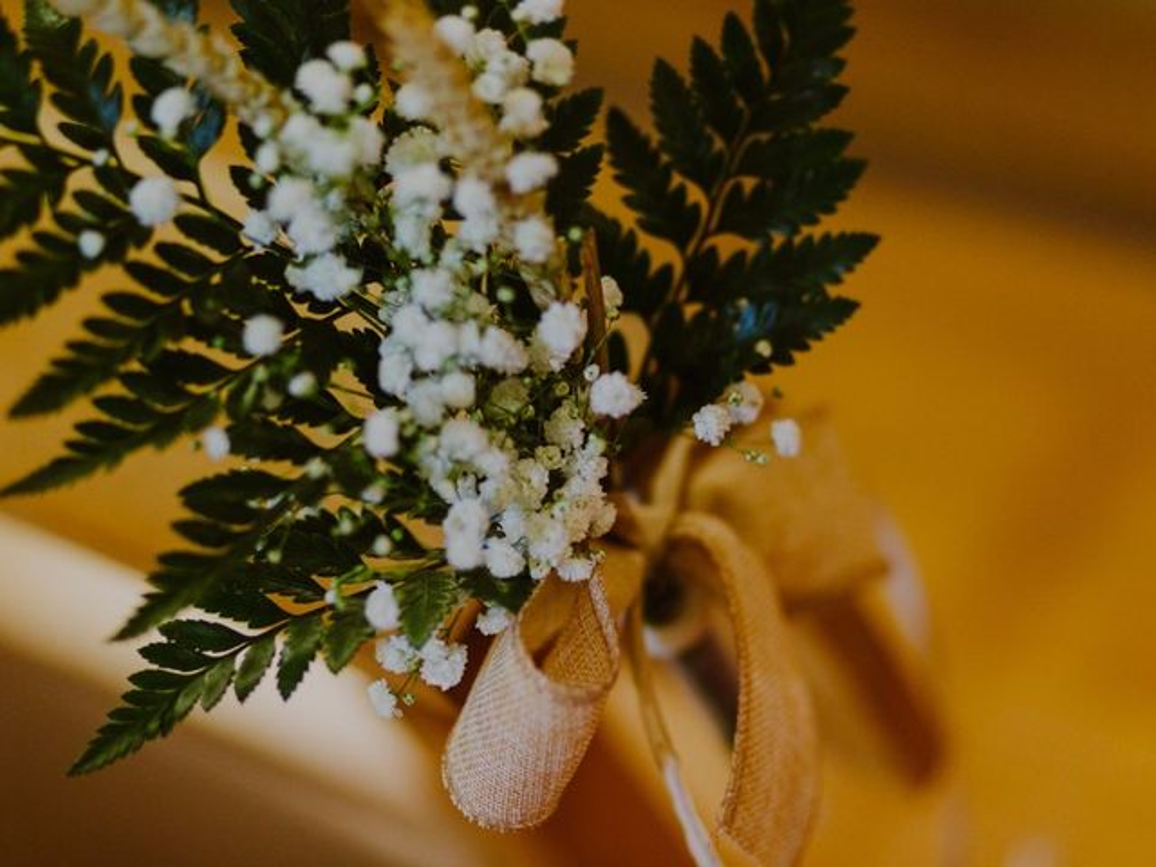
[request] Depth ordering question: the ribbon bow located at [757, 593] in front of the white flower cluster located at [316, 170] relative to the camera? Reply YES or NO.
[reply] NO
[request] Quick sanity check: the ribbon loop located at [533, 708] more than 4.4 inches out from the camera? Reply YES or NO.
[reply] YES
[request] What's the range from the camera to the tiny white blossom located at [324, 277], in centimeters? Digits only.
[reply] 20.5
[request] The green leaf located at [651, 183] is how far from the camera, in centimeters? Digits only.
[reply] 25.2
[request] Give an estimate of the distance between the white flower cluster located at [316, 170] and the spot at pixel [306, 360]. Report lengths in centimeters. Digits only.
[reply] 2.5
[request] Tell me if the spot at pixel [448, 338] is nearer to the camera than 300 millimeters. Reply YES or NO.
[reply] YES
